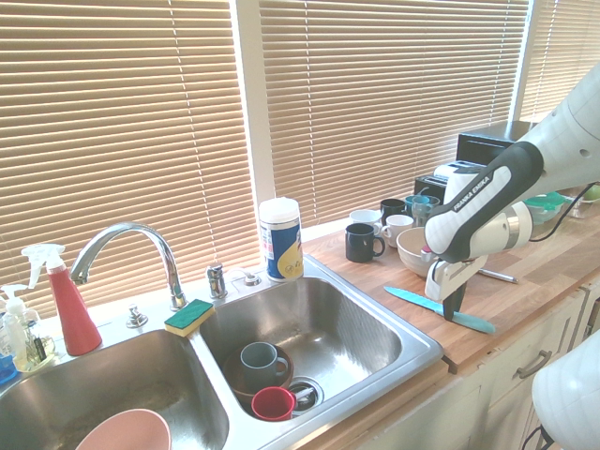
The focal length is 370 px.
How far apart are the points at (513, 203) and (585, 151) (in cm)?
10.5
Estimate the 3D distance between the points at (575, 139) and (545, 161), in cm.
3.8
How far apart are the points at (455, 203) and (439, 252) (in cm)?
9.1
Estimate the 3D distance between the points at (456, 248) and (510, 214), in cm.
11.3
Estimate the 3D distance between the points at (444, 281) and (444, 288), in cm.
1.8
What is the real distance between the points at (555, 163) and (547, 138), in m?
0.033
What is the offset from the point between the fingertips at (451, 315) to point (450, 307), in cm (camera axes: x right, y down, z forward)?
-1.8, -2.6, -4.0
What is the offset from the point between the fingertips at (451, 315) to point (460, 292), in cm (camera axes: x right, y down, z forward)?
1.2, -5.6, -2.2
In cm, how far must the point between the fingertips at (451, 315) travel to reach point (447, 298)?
7.4
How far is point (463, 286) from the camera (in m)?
0.822
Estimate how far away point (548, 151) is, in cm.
45.8
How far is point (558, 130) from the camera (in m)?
0.451
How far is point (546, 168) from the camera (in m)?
0.461
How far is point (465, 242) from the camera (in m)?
0.588
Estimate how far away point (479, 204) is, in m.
0.542
